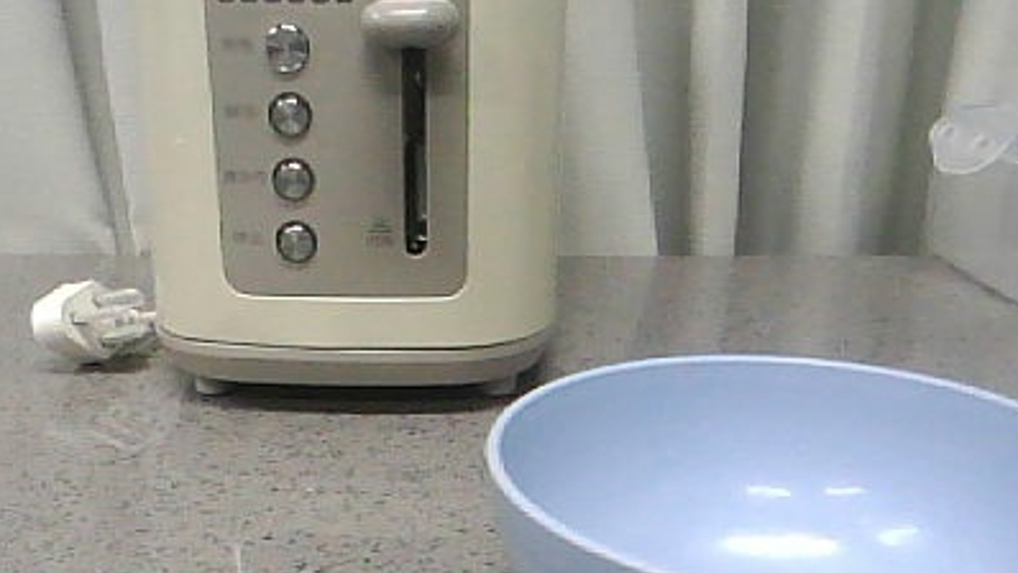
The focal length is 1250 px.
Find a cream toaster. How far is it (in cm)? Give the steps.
Location: (346, 136)
Endpoints: (147, 150), (553, 150)
Size in the image = 553 - 147 = 406 px
Real size ≈ 13.7 cm
Distance from the camera = focal length * real size / size in the image = 1250 * 13.7 / 406 = 42.2 cm
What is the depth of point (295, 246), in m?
0.421
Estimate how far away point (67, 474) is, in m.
0.401
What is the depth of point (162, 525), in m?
0.367
